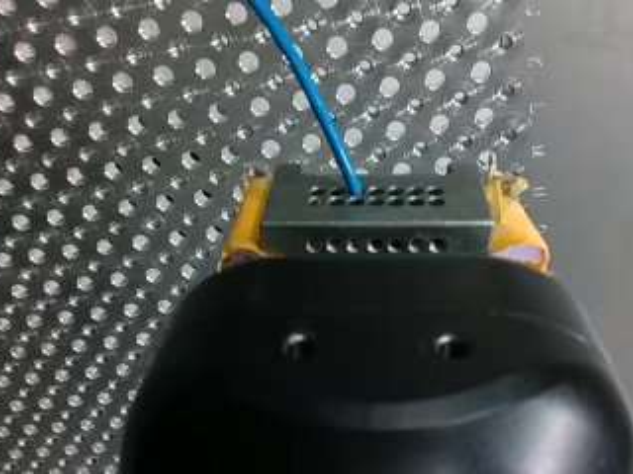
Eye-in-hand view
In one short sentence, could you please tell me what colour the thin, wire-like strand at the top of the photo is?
The thin strand is blue.

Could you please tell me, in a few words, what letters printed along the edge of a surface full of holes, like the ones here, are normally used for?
Labelling rows or positions

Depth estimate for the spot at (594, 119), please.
259 mm.

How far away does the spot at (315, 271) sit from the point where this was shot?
90 mm.

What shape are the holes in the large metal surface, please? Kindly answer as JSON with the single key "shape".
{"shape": "round"}

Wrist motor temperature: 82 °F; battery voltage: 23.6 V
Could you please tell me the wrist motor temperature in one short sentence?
The wrist motor temperature is 82 °F.

